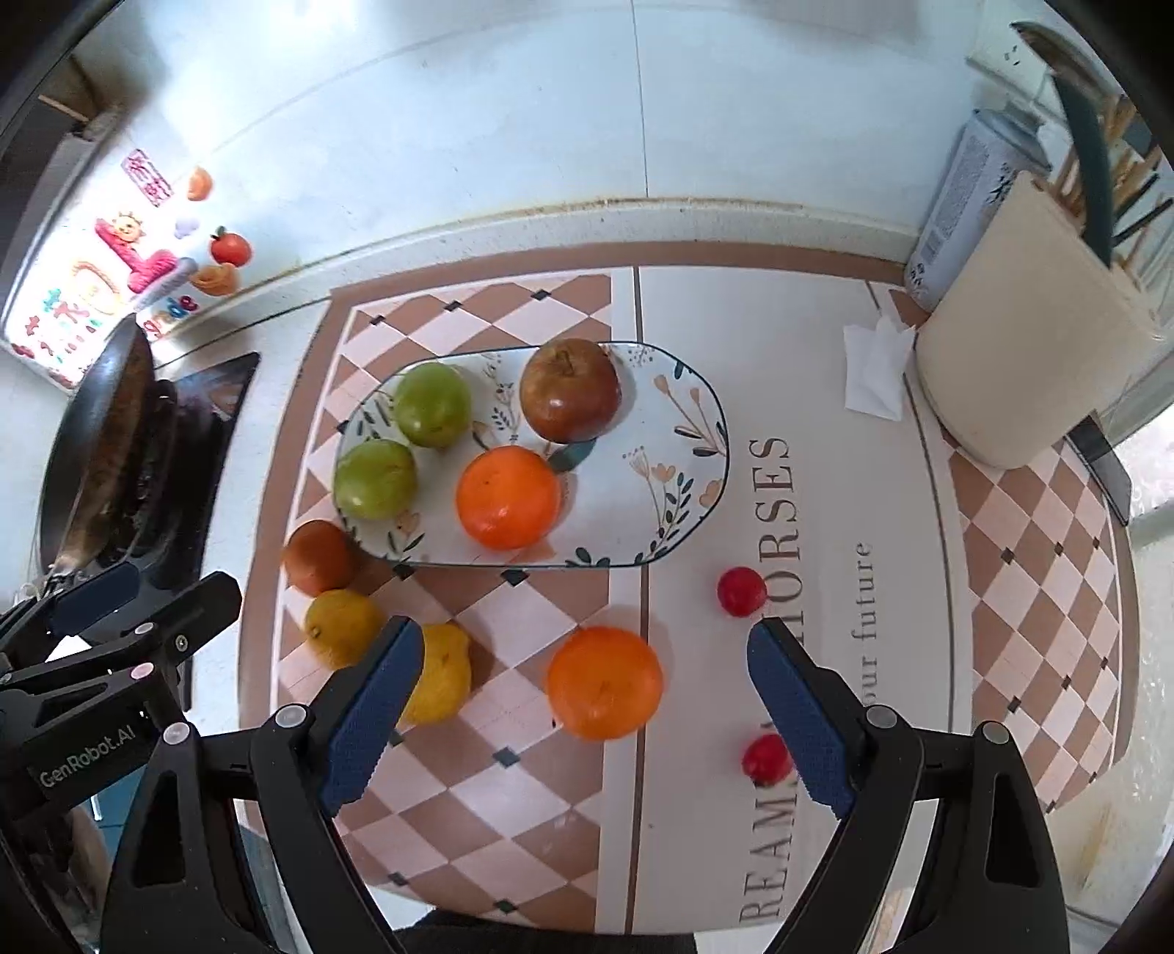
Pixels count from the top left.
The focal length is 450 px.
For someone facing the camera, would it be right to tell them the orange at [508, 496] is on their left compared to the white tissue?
no

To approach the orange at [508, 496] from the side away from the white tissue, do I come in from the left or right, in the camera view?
left

